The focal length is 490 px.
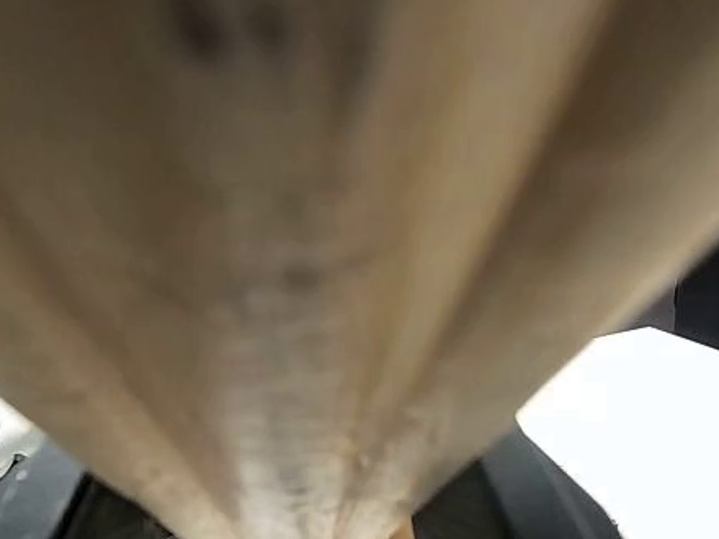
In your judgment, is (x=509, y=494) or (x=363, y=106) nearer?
(x=363, y=106)

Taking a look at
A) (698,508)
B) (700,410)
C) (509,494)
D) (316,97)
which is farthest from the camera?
(700,410)

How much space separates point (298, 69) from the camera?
34 mm

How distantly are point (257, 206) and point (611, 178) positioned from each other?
0.091 ft

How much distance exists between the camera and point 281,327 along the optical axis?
1.75 inches

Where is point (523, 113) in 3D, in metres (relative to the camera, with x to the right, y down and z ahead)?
(0.012, -0.011, 0.040)

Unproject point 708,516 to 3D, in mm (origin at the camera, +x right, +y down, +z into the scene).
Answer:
(315, 225, 459)

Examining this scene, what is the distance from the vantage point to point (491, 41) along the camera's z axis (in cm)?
3.6

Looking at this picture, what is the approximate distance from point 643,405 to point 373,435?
2.365 ft

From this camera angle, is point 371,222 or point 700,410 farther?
point 700,410

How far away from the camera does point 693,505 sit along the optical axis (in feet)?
1.566

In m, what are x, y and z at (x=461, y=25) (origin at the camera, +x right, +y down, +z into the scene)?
(0.006, -0.016, 0.036)

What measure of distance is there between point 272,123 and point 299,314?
0.016m

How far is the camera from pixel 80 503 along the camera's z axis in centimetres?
5.5

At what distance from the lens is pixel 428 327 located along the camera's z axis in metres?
0.049

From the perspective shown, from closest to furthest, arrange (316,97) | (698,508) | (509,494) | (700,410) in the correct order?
(316,97)
(509,494)
(698,508)
(700,410)

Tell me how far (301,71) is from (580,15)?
19mm

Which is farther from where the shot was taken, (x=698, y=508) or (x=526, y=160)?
(x=698, y=508)

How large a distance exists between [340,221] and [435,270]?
0.011 metres

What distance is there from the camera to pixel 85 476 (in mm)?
59

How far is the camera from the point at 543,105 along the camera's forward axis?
0.039 m

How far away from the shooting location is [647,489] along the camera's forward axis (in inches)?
19.94
